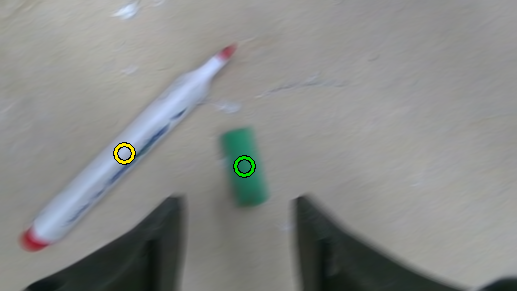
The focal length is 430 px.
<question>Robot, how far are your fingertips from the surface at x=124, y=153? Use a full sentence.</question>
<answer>The Euclidean distance from the gripper fingertips to the surface at x=124, y=153 is 4.9 centimeters.</answer>
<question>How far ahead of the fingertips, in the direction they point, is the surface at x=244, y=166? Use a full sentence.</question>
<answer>Along where the gripper points, the separation between its tips and the surface at x=244, y=166 is 2.5 centimeters.</answer>
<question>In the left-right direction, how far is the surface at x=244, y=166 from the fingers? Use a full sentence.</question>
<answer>The lateral offset of the surface at x=244, y=166 from the gripper fingertips is 0.2 centimeters right.</answer>
